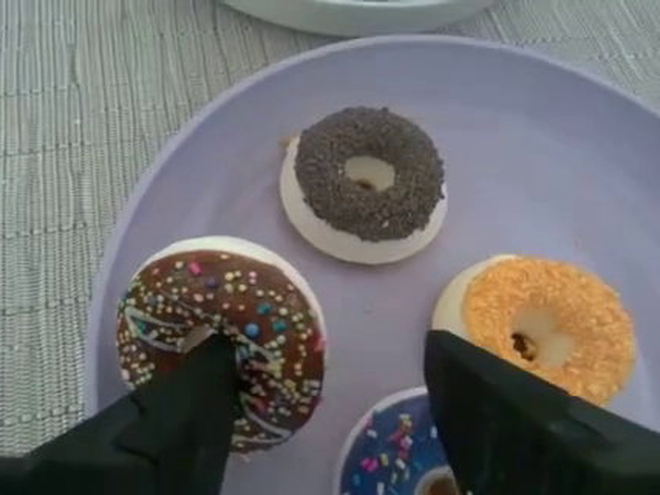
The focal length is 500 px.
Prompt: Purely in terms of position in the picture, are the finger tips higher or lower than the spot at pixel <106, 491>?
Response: higher

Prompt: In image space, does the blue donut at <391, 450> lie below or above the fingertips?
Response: below

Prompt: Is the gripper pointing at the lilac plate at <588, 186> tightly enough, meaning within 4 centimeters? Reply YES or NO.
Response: NO

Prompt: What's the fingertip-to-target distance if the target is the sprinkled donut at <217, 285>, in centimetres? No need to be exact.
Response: 3 centimeters

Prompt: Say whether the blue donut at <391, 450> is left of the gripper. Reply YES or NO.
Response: NO

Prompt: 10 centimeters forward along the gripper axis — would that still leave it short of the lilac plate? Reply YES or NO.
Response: NO

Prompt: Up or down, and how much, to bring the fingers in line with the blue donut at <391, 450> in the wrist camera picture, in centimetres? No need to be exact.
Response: 2 centimeters down

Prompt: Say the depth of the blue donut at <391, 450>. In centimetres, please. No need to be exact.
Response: 11 centimeters

